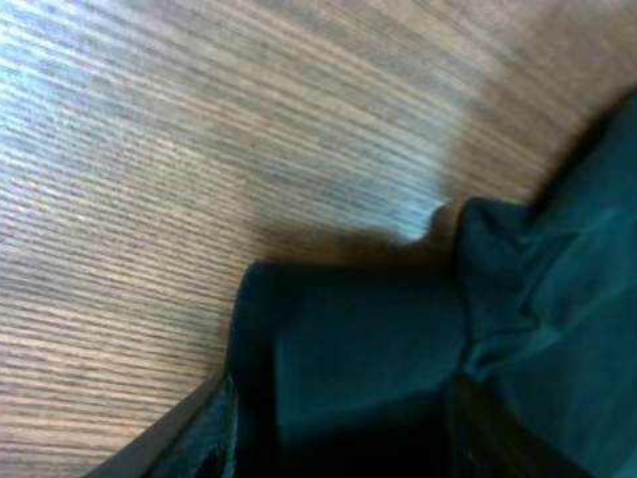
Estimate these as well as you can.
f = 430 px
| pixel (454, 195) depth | 15.4 cm |
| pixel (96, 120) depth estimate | 11.1 cm |
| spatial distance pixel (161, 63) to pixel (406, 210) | 8.7 cm |
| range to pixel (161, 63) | 11.2 cm |
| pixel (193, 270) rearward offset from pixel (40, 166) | 2.0 cm |
